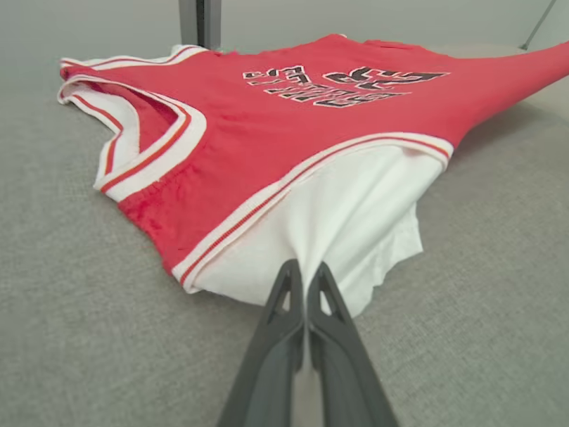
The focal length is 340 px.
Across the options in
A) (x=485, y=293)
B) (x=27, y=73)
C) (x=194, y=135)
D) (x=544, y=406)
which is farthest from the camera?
(x=27, y=73)

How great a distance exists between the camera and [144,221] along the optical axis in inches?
7.50

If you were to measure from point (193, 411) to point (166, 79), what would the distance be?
0.25 m

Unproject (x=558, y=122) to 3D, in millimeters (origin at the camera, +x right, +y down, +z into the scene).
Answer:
(324, -109, 386)

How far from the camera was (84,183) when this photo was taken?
21.2cm

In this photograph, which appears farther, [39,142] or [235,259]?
[39,142]

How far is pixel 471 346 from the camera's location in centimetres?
16.6

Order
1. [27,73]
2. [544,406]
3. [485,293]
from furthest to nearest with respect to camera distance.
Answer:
[27,73] > [485,293] > [544,406]

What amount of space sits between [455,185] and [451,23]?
0.83 m

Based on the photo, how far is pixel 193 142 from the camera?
0.23 m

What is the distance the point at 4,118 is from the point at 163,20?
1.323 ft

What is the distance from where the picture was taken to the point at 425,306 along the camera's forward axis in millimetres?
178

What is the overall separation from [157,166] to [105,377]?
0.12 m

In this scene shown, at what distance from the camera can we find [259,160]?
20.9 centimetres

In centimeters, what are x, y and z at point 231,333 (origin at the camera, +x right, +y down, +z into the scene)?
(-2.4, 5.4, 15.5)

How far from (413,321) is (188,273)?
0.12 metres

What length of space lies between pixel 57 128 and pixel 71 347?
0.17 m

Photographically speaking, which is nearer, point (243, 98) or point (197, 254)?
point (197, 254)

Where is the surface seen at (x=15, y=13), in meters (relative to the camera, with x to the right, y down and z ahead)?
(-0.349, -0.259, 0.481)

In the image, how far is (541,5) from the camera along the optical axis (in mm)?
982

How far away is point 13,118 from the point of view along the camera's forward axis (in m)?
0.26

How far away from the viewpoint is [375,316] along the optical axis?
169 mm

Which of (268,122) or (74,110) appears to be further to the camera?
(74,110)
